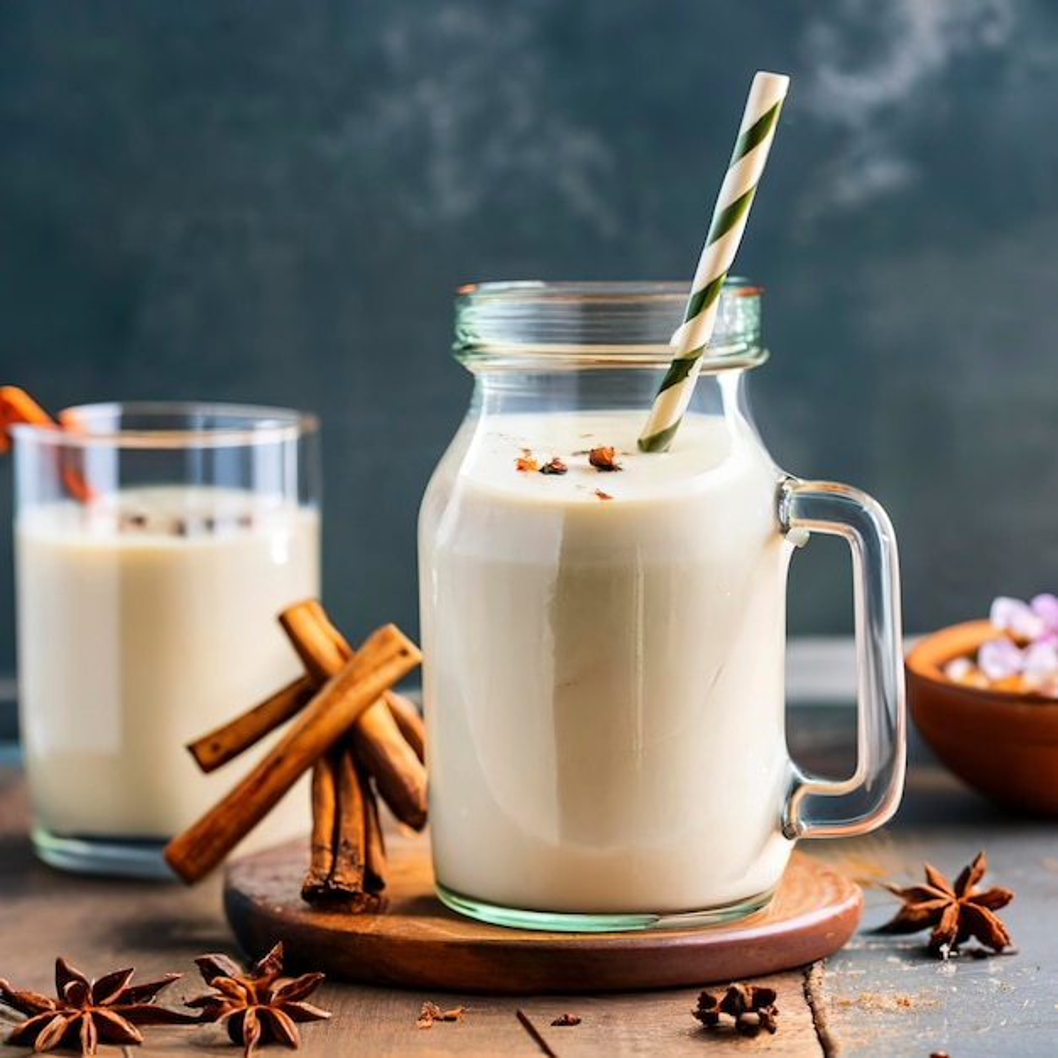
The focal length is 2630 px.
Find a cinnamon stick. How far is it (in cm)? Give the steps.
Pixel: (293, 751)
Edges: (178, 872), (404, 636)
Size in the image = sqrt((404 - 178)^2 + (872 - 636)^2) = 327 px
Physical size: about 7.5 cm
Depth = focal length * physical size / size in the image = 2630 * 7.5 / 327 = 60.3 cm
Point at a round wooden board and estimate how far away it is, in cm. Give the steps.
Pixel: (524, 954)
Edges: (230, 918), (844, 943)
Size in the image = sqrt((844 - 230)^2 + (943 - 918)^2) = 615 px
Physical size: about 12.7 cm
Depth = focal length * physical size / size in the image = 2630 * 12.7 / 615 = 54.3 cm
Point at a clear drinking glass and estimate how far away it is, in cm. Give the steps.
Pixel: (627, 627)
Edges: (597, 288), (653, 921)
Size in the image = sqrt((653 - 597)^2 + (921 - 288)^2) = 635 px
Physical size: about 13.0 cm
Depth = focal length * physical size / size in the image = 2630 * 13.0 / 635 = 53.8 cm
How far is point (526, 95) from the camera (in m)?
0.784
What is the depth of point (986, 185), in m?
0.795
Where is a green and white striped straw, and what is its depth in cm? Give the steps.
Pixel: (717, 261)
Edges: (656, 450), (774, 75)
Size in the image = sqrt((774 - 656)^2 + (450 - 75)^2) = 393 px
Physical size: about 7.8 cm
Depth = focal length * physical size / size in the image = 2630 * 7.8 / 393 = 52.2 cm
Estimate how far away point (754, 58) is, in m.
0.781
